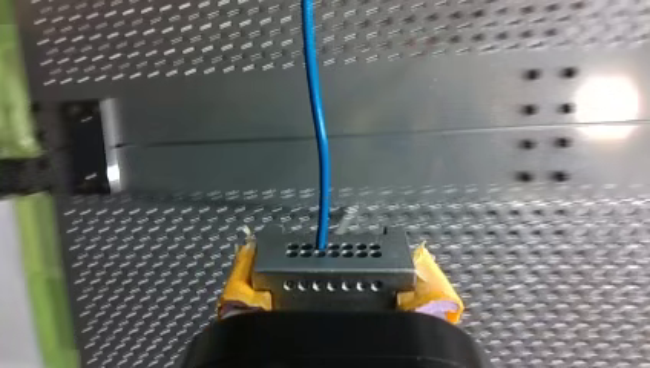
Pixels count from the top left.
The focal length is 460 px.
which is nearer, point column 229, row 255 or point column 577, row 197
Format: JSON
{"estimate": "point column 577, row 197"}
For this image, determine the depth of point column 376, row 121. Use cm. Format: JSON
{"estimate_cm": 43.9}
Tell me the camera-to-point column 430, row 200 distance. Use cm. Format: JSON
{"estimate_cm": 44.7}
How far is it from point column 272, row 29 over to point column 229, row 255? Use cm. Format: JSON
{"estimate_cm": 23.4}
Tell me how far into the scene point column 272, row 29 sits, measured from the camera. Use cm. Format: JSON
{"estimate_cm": 43.6}
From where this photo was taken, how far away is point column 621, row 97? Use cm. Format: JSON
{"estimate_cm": 39.9}
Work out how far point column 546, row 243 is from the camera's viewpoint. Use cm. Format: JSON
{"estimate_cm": 44.1}
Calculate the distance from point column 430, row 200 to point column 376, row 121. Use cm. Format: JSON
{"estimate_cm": 9.2}
